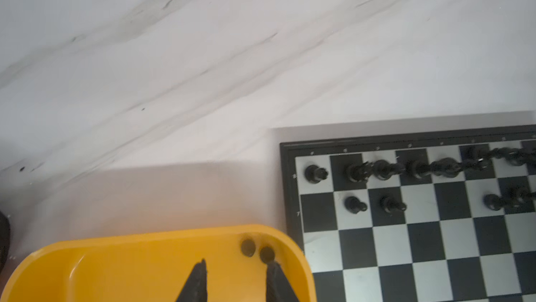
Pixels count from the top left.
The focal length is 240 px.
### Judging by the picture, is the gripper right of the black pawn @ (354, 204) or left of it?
left

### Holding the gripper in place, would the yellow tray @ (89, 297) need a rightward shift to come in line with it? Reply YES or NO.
YES

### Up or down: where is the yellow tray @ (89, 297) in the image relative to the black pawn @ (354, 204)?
down

